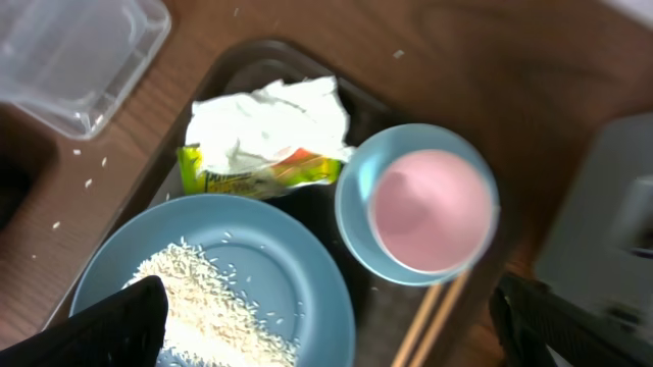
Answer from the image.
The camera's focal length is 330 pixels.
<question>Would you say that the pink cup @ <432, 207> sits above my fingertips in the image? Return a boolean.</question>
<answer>true</answer>
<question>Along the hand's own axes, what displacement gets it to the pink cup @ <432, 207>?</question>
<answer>right 7.0 cm; down 3.4 cm; forward 11.9 cm</answer>
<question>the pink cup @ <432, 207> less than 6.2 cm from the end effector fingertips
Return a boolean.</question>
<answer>false</answer>
